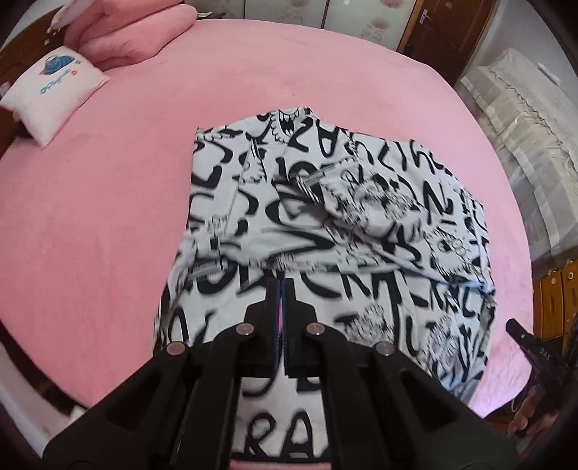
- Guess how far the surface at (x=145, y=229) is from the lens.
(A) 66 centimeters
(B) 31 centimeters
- B
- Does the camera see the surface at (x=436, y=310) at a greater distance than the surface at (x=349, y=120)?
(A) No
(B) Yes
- A
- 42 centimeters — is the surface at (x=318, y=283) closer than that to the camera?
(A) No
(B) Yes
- B
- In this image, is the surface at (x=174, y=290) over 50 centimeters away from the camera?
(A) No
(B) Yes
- A
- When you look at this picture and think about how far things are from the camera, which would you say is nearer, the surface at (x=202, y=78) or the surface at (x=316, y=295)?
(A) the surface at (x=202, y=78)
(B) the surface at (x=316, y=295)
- B
